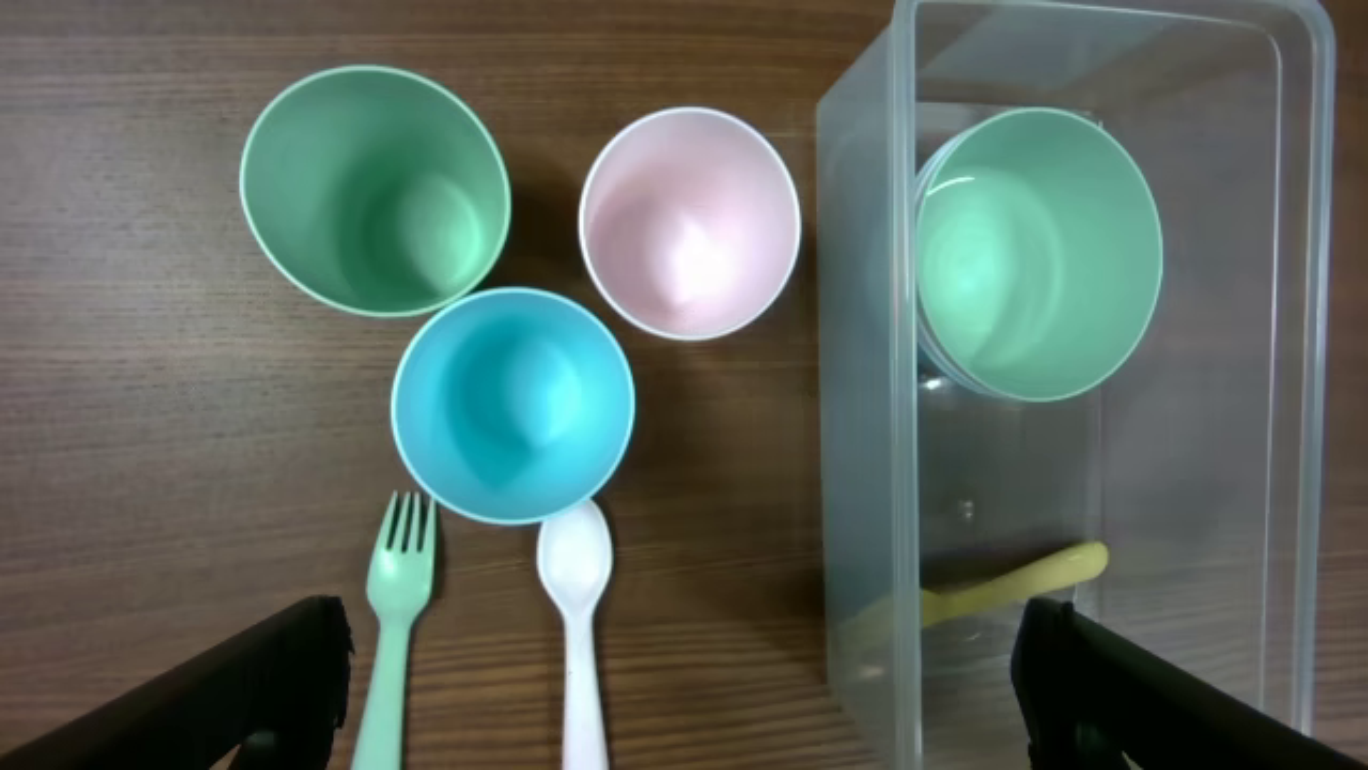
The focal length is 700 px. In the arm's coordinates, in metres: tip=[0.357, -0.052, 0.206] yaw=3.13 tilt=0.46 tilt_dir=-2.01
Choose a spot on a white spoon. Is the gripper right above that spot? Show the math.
White spoon: at (571, 542)
Going straight down, the gripper lands at: (597, 472)
Gap right in the image ≈ -0.004 m
Gap up in the image ≈ -0.044 m
Image right, in the arm's axes = (cos(yaw), sin(yaw)) = (cos(3.13), sin(3.13)) = (-1.000, 0.012)
Image up, in the arm's axes = (-sin(yaw), cos(yaw)) = (-0.012, -1.000)
Move = gap right · image right + gap up · image up = -0.004 · (-1.000, 0.012) + (-0.044) · (-0.012, -1.000) = (0.005, 0.044) m
New position = tip + move = (0.357, -0.052) + (0.005, 0.044) = (0.362, -0.008) m
Length of the move = √(0.005² + 0.044²) = 0.044 m
Lined up (within 0.02 m)? 0.044 ≥ 0.02, so no
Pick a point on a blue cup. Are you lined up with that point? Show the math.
Blue cup: at (516, 394)
Going straight down, the gripper lands at: (597, 472)
Gap right in the image ≈ -0.028 m
Gap up in the image ≈ 0.022 m
Image right, in the arm's axes = (cos(yaw), sin(yaw)) = (cos(3.13), sin(3.13)) = (-1.000, 0.012)
Image up, in the arm's axes = (-sin(yaw), cos(yaw)) = (-0.012, -1.000)
Move = gap right · image right + gap up · image up = -0.028 · (-1.000, 0.012) + 0.022 · (-0.012, -1.000) = (0.028, -0.022) m
New position = tip + move = (0.357, -0.052) + (0.028, -0.022) = (0.385, -0.074) m
Length of the move = √(0.028² + (-0.022)²) = 0.036 m
Lined up (within 0.02 m)? 0.036 ≥ 0.02, so no
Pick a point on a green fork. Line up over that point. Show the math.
Green fork: at (407, 544)
Going straight down, the gripper lands at: (597, 472)
Gap right in the image ≈ -0.074 m
Gap up in the image ≈ -0.042 m
Image right, in the arm's axes = (cos(yaw), sin(yaw)) = (cos(3.13), sin(3.13)) = (-1.000, 0.012)
Image up, in the arm's axes = (-sin(yaw), cos(yaw)) = (-0.012, -1.000)
Move = gap right · image right + gap up · image up = -0.074 · (-1.000, 0.012) + (-0.042) · (-0.012, -1.000) = (0.075, 0.041) m
New position = tip + move = (0.357, -0.052) + (0.075, 0.041) = (0.432, -0.011) m
Length of the move = √(0.075² + 0.041²) = 0.085 m
Lined up already (within 0.02 m)? 0.085 ≥ 0.02, so no
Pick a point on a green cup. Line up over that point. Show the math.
Green cup: at (1037, 214)
Going straight down, the gripper lands at: (597, 472)
Gap right in the image ≈ 0.213 m
Gap up in the image ≈ 0.108 m
Image right, in the arm's axes = (cos(yaw), sin(yaw)) = (cos(3.13), sin(3.13)) = (-1.000, 0.012)
Image up, in the arm's axes = (-sin(yaw), cos(yaw)) = (-0.012, -1.000)
Move = gap right · image right + gap up · image up = 0.213 · (-1.000, 0.012) + 0.108 · (-0.012, -1.000) = (-0.214, -0.105) m
New position = tip + move = (0.357, -0.052) + (-0.214, -0.105) = (0.143, -0.157) m
Length of the move = √((-0.214)² + (-0.105)²) = 0.238 m
Lined up already (within 0.02 m)? 0.238 ≥ 0.02, so no
